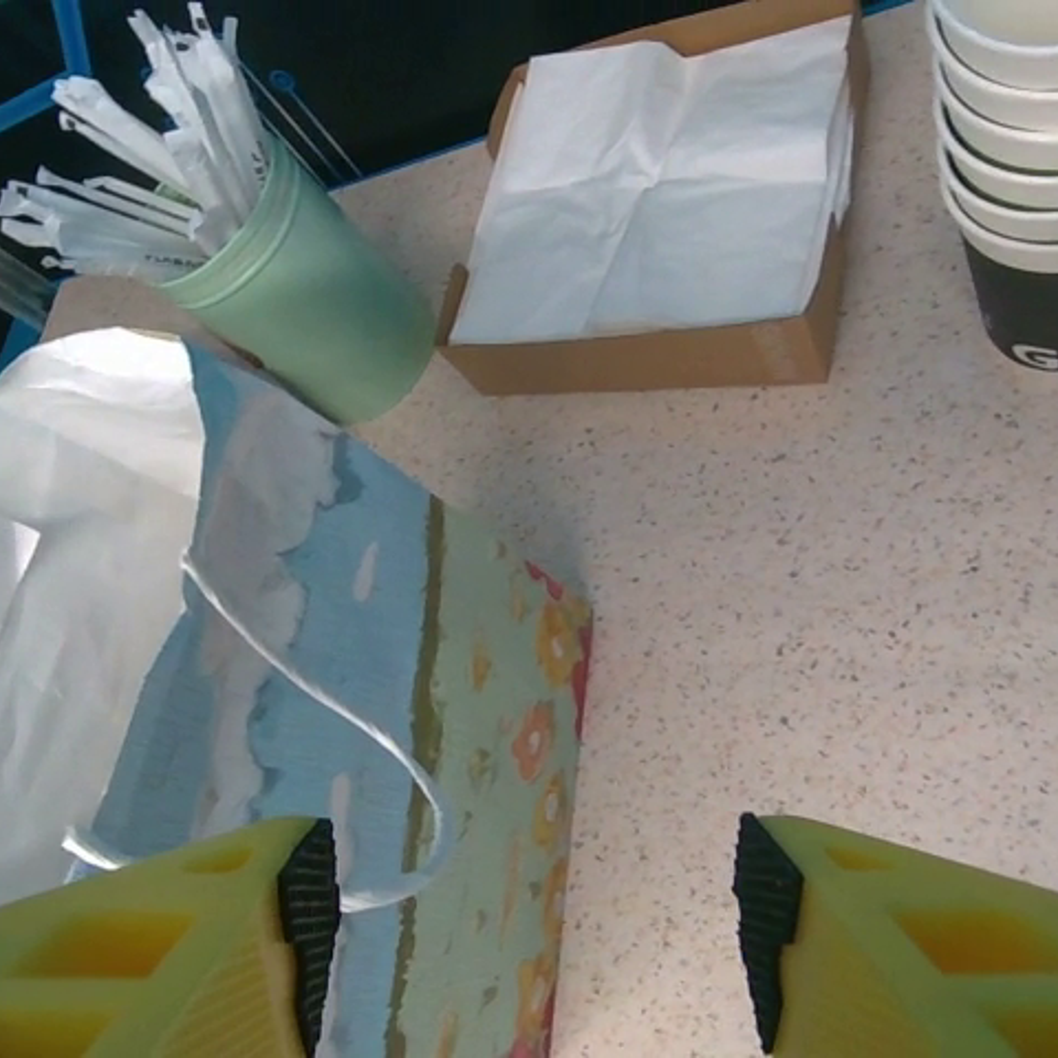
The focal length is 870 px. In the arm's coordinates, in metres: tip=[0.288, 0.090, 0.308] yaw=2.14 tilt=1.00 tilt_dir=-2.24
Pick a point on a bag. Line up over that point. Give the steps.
Bag: at (93, 622)
Where the gripper would land: (881, 930)
Gap right in the picture ≈ -0.244 m
Gap up in the picture ≈ 0.108 m
Picture right, in the arm's axes = (cos(yaw), sin(yaw)) = (cos(2.14), sin(2.14)) = (-0.539, 0.842)
Picture up, in the arm's axes = (-sin(yaw), cos(yaw)) = (-0.842, -0.539)
Move = gap right * picture right + gap up * picture up = -0.244 * (-0.539, 0.842) + 0.108 * (-0.842, -0.539) = (0.041, -0.264) m
New position = tip + move = (0.288, 0.090) + (0.041, -0.264) = (0.329, -0.174) m
Distance to move = sqrt(0.041^2 + (-0.264)^2) = 0.267 m
Already lined up (within 0.02 m)? 0.267 >= 0.02, so no
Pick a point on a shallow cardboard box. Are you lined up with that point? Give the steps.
Shallow cardboard box: at (774, 351)
Where the gripper would land: (881, 930)
Gap right in the picture ≈ 0.001 m
Gap up in the picture ≈ 0.250 m
Picture right, in the arm's axes = (cos(yaw), sin(yaw)) = (cos(2.14), sin(2.14)) = (-0.539, 0.842)
Picture up, in the arm's axes = (-sin(yaw), cos(yaw)) = (-0.842, -0.539)
Move = gap right * picture right + gap up * picture up = 0.001 * (-0.539, 0.842) + 0.250 * (-0.842, -0.539) = (-0.211, -0.134) m
New position = tip + move = (0.288, 0.090) + (-0.211, -0.134) = (0.077, -0.044) m
Distance to move = sqrt((-0.211)^2 + (-0.134)^2) = 0.250 m
Lined up (within 0.02 m)? 0.250 >= 0.02, so no
